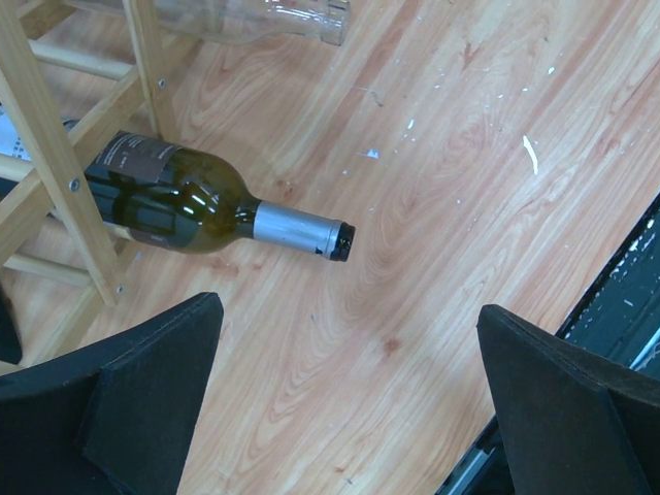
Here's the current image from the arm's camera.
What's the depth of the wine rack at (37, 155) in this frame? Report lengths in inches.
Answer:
9 inches
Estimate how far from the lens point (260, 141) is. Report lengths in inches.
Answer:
16 inches
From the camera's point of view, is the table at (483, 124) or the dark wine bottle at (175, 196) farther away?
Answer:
The table
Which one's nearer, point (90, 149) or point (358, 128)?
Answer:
Point (90, 149)
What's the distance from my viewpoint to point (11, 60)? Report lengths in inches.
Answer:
8 inches
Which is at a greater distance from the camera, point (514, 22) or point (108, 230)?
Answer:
Point (514, 22)
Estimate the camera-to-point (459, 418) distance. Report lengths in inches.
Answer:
16 inches
